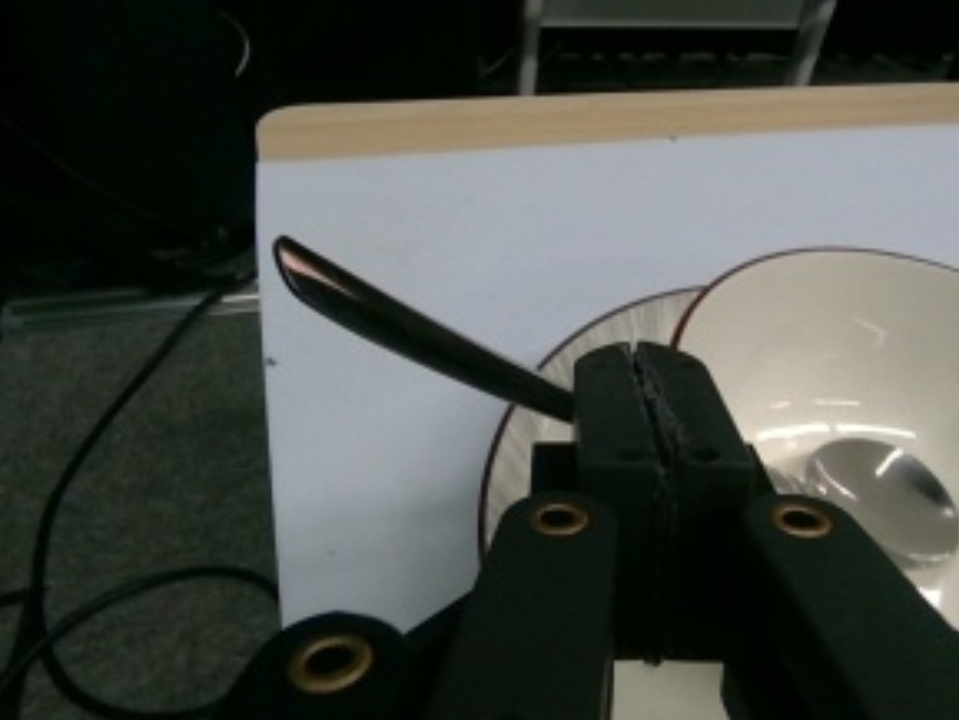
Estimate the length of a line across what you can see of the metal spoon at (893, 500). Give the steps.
Real span ≈ 3.8 cm
Opposite edges: (822, 446), (954, 547)
Span in the image = √((954 - 822)² + (547 - 446)²) = 166 px
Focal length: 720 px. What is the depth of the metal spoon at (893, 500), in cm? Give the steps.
Distance = focal length × real span / span in the image = 720 × 3.8 / 166 = 16.5 cm
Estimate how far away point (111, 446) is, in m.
0.97
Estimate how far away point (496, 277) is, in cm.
27.9
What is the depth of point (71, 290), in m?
1.16
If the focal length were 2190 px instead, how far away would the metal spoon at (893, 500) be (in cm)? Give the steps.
Distance = focal length × real span / span in the image = 2190 × 3.8 / 166 = 50.1 cm
